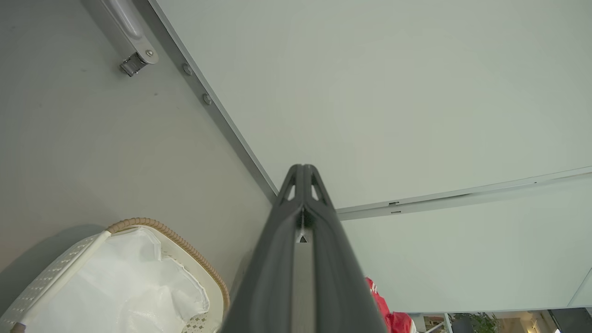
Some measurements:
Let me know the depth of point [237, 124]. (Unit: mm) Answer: approx. 750 millimetres
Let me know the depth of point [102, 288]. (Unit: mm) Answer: approx. 353 millimetres
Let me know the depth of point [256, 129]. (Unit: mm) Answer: approx. 752 millimetres
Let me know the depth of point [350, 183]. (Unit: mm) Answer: approx. 829 millimetres
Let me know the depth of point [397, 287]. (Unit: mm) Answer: approx. 1164 millimetres
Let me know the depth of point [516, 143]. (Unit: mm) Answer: approx. 630 millimetres
